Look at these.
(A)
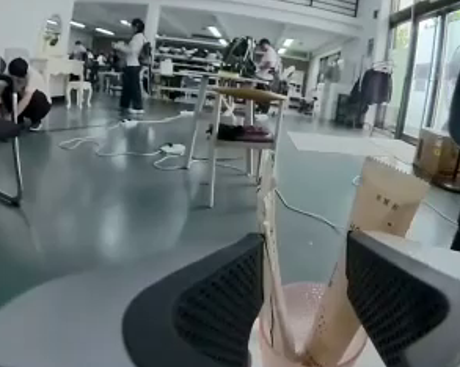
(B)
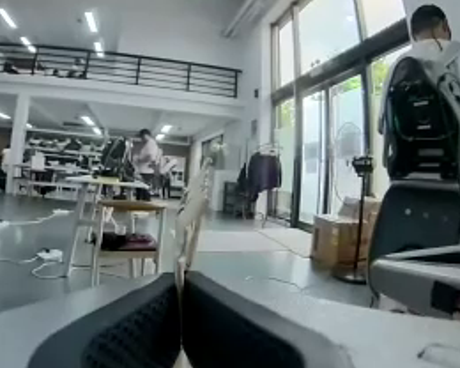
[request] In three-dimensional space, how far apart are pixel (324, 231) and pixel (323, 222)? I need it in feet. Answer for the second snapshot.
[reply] 0.3
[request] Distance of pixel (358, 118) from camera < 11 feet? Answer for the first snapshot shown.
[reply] No.
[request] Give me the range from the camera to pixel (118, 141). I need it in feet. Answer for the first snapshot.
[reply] 8.0
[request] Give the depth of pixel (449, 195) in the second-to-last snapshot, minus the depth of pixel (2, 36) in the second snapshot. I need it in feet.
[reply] -10.2
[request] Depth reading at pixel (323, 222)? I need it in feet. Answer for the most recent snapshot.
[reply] 9.4
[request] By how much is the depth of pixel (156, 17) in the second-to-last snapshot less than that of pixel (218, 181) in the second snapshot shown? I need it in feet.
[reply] 5.8
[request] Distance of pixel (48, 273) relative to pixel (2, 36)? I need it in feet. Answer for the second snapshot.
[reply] 22.7
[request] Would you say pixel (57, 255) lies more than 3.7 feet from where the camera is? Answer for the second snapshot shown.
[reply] Yes.
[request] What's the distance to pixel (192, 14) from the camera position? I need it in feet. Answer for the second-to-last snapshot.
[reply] 16.8
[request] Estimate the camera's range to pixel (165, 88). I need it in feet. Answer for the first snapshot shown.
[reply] 17.3
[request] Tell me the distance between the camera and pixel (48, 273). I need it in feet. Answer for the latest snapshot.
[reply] 5.6
